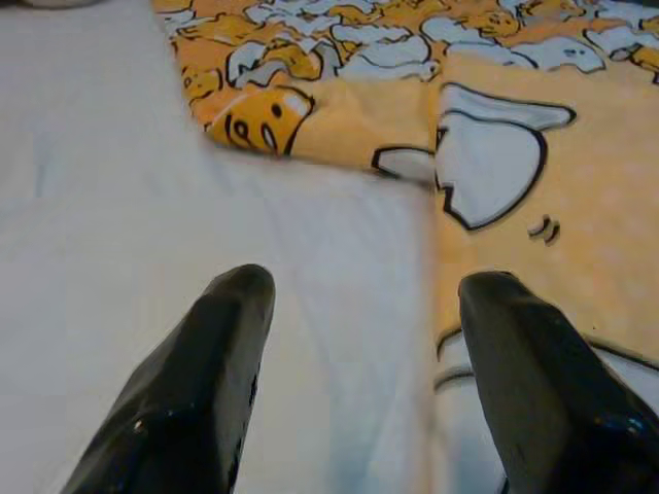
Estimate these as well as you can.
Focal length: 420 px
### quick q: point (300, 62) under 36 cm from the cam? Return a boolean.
False

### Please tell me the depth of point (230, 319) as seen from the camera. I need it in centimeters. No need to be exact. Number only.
7

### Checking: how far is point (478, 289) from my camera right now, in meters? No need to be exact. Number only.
0.10

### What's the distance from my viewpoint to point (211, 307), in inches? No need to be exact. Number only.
3

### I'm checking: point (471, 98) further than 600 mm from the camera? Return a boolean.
False

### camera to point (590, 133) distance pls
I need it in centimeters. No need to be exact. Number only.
32

